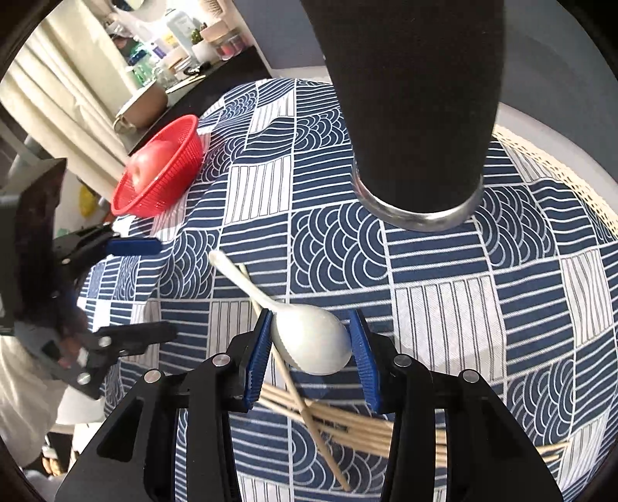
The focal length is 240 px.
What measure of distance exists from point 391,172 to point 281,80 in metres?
0.320

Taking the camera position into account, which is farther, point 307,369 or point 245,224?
point 245,224

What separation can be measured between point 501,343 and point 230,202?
26.7 cm

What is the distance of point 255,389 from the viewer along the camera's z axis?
2.88 inches

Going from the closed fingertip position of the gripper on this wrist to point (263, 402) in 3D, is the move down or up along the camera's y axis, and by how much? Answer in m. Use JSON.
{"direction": "down", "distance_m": 0.067}

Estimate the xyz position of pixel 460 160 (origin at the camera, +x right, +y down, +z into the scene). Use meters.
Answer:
(0.087, -0.055, 0.107)

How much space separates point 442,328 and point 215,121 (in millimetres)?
428

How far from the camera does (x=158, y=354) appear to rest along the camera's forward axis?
193 mm

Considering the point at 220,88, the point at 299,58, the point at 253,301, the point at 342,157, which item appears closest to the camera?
the point at 253,301

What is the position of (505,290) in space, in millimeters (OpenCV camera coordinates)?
(134, 23, 120)

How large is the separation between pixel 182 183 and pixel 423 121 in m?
0.273

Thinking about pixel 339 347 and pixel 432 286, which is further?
pixel 432 286

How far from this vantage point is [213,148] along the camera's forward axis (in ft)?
0.975

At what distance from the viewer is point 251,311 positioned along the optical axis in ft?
0.584

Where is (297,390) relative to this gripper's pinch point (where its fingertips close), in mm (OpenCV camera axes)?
(-8, 53, 14)

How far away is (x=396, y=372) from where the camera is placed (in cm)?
7.0

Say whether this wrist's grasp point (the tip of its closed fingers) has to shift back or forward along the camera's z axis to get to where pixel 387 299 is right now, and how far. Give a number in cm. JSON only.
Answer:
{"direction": "forward", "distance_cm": 2.0}

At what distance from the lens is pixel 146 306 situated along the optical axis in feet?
0.728

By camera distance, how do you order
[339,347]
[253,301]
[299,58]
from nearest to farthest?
[339,347] → [253,301] → [299,58]

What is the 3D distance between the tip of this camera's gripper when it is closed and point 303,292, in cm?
4.3

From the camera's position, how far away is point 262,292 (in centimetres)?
17.7

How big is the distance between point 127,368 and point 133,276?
0.122 metres

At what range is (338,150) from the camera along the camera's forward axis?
21.7 cm

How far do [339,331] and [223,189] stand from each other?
20.2 cm

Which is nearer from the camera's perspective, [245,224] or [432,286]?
[432,286]

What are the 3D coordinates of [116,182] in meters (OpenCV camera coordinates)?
(-0.837, -0.328, 0.749)

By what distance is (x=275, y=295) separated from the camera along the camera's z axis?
17.7 centimetres
